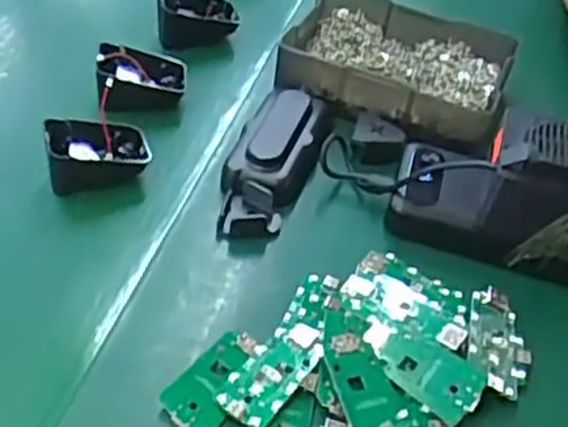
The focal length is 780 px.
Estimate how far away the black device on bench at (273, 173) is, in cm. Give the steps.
Edge pixels: (309, 94), (229, 239)
True size ≈ 11.2 cm
Size in the image = √((309 - 229)² + (239 - 94)²) = 166 px
Depth = focal length · true size / size in the image = 780 · 11.2 / 166 = 52.6 cm
